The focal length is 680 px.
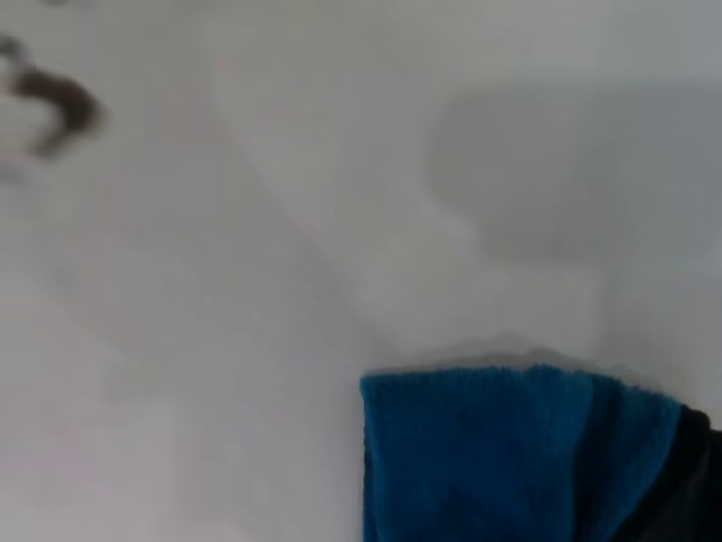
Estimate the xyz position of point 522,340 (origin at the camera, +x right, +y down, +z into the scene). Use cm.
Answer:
(4.8, 2.1, 21.5)

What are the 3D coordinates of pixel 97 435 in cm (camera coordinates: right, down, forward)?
(-8.0, 4.8, 20.3)

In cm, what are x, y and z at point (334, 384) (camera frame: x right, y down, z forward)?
(-1.0, 3.4, 20.9)

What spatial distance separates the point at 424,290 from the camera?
0.213 meters

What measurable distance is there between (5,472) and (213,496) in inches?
2.39

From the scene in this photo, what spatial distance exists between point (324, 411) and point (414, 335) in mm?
36

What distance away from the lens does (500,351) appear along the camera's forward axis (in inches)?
8.42

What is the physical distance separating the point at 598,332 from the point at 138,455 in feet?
0.478

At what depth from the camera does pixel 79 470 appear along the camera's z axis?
20.3 centimetres

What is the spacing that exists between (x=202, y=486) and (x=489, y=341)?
0.097m

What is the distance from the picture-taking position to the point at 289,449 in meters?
0.208

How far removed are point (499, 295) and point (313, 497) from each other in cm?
8.4

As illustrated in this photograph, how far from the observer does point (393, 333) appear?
0.693ft

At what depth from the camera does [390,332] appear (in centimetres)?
21.1

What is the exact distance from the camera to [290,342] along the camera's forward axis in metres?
0.209

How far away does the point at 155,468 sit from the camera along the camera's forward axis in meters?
0.204

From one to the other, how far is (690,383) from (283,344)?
0.129 meters

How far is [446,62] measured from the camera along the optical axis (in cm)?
21.7
